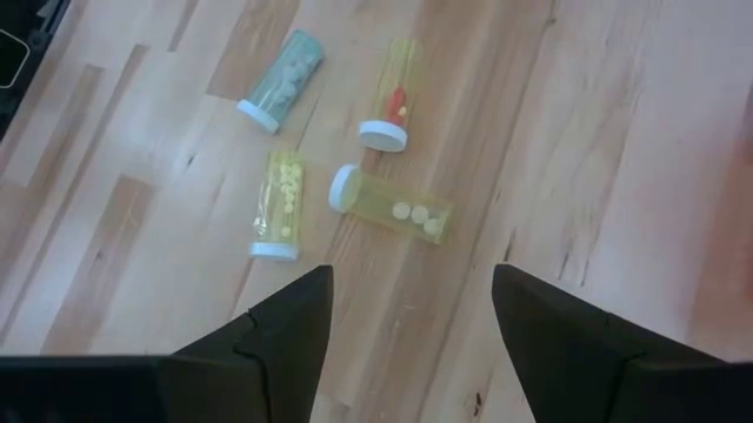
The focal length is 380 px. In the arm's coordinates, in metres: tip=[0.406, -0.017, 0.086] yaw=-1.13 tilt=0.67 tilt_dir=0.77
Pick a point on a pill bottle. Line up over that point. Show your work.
Pill bottle: at (267, 101)
Where the gripper would land: (443, 295)
Offset right in the picture ≈ -0.099 m
Offset up in the picture ≈ 0.116 m
Picture right, in the arm's axes = (cos(yaw), sin(yaw)) = (cos(-1.13), sin(-1.13)) = (0.427, -0.904)
Picture up, in the arm's axes = (-sin(yaw), cos(yaw)) = (0.904, 0.427)
Move = offset right × picture right + offset up × picture up = -0.099 × (0.427, -0.904) + 0.116 × (0.904, 0.427) = (0.063, 0.139) m
New position = tip + move = (0.406, -0.017) + (0.063, 0.139) = (0.469, 0.122) m
Distance to move = √(0.063² + 0.139²) = 0.153 m
Lined up before the move (within 0.02 m)? 0.153 ≥ 0.02, so no
